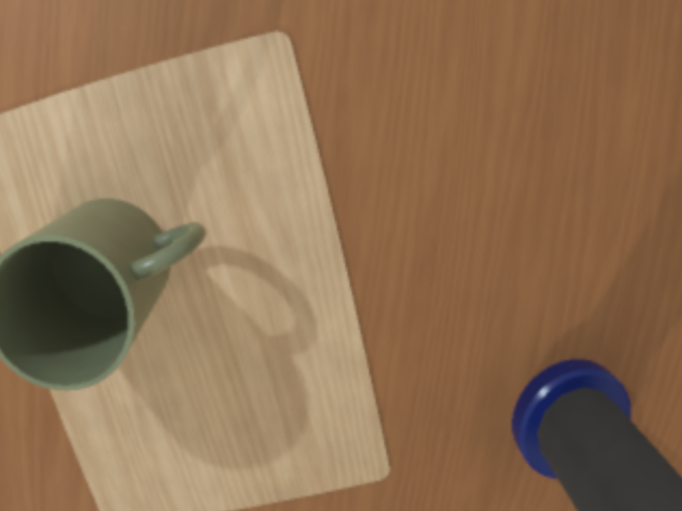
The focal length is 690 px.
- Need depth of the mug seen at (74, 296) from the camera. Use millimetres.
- 433 mm.
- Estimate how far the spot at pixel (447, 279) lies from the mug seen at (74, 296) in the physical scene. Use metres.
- 0.249 m.
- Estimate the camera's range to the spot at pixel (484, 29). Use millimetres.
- 420 mm.
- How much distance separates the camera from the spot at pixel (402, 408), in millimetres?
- 478 mm.
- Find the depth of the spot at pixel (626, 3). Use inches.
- 16.6 in.
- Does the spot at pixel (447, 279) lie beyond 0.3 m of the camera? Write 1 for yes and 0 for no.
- 1
